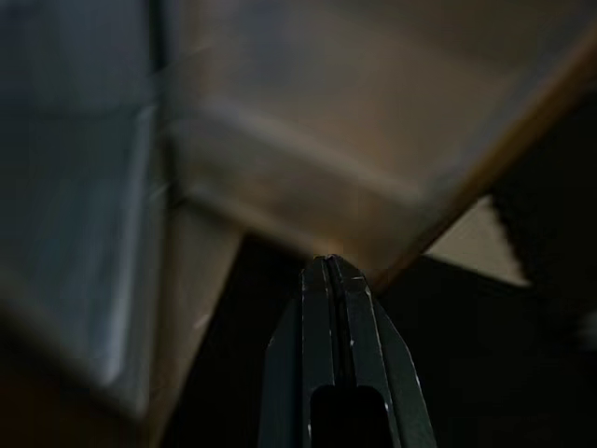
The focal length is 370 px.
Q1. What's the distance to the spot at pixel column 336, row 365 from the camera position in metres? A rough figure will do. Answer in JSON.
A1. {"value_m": 0.07}

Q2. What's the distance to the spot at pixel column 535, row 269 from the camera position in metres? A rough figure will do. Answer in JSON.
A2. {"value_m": 0.95}

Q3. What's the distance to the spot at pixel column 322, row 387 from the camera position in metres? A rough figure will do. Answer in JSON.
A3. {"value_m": 0.07}

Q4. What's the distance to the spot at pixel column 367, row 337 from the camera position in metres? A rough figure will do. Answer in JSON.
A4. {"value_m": 0.07}

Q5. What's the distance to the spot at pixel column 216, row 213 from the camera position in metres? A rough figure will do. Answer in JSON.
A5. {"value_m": 0.84}

